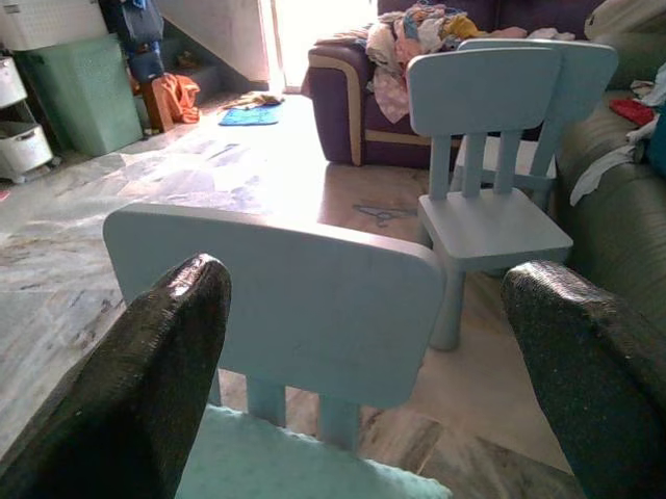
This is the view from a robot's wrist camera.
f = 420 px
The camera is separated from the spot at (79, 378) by 6.1 cm.
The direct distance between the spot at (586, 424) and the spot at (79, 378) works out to 8.3 cm.
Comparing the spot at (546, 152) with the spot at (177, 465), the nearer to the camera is the spot at (177, 465).
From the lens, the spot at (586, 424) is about 7.4 cm away.
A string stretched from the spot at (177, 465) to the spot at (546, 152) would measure 134.6 cm.
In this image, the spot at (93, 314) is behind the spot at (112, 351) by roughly 124.5 cm.
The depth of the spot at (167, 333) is 6.8 cm.
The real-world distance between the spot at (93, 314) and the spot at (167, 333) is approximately 144.6 cm.
